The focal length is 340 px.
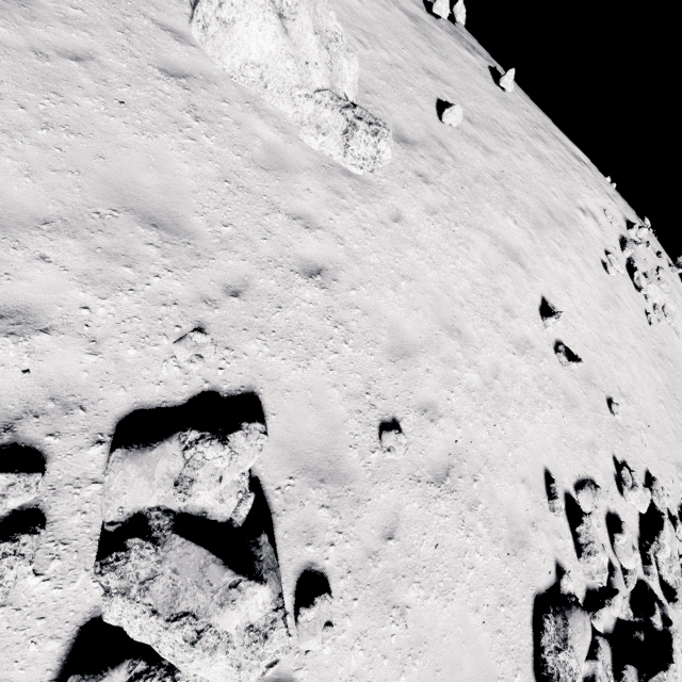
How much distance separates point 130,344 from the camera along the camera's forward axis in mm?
3965

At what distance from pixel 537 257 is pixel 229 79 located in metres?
9.65

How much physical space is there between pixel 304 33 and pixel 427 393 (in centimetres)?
764

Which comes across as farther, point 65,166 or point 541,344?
point 541,344

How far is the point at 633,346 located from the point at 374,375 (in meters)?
12.6

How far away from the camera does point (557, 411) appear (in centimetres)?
856

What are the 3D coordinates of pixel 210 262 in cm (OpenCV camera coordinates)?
(-186, -112, 487)

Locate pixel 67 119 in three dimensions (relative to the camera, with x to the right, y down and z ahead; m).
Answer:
(-3.63, -2.94, 4.53)

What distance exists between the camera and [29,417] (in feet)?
10.8

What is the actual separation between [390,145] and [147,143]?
479 cm

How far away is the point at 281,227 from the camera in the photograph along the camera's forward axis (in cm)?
583

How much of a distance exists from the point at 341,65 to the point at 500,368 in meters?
7.90

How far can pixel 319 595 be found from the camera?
4031 millimetres

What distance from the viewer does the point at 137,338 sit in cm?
403

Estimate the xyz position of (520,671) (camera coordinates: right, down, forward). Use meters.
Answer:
(2.84, 5.23, 5.39)

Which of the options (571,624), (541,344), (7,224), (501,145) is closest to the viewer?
(7,224)

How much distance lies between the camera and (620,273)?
14.7 m

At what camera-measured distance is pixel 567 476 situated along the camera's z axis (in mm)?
7891

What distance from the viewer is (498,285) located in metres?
8.97

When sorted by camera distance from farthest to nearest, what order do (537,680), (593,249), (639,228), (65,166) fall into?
(639,228)
(593,249)
(537,680)
(65,166)

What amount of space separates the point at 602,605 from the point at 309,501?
698 centimetres

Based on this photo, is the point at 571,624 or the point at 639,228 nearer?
the point at 571,624

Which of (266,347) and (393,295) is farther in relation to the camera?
(393,295)
